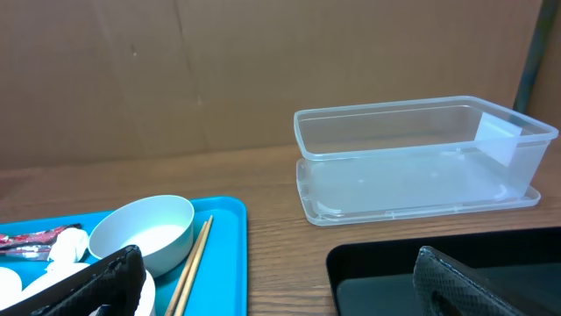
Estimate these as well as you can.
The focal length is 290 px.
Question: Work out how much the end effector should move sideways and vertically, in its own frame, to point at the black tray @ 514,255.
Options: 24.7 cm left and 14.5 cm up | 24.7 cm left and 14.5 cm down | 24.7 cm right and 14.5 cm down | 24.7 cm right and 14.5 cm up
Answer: 24.7 cm right and 14.5 cm down

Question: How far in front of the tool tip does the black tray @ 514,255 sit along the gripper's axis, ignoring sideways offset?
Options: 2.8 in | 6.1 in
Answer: 6.1 in

